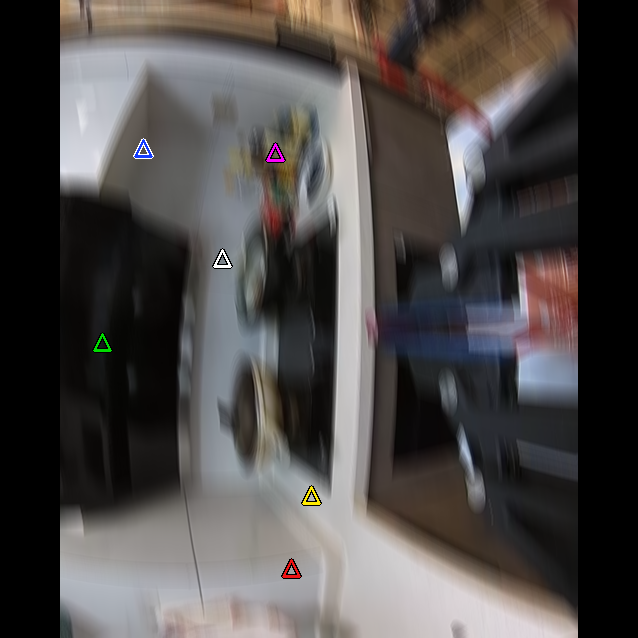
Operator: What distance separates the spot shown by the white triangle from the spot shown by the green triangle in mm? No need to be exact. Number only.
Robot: 617
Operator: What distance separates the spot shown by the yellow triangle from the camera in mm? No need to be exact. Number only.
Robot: 827
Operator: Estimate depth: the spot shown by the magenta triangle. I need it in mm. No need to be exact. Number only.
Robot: 1025
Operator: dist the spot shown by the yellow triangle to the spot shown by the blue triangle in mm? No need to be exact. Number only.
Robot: 1487
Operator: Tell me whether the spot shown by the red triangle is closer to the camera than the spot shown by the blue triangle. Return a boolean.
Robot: true
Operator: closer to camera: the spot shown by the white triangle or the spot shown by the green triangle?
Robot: spot shown by the green triangle
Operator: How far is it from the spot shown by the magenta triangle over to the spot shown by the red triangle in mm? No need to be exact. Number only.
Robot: 1274
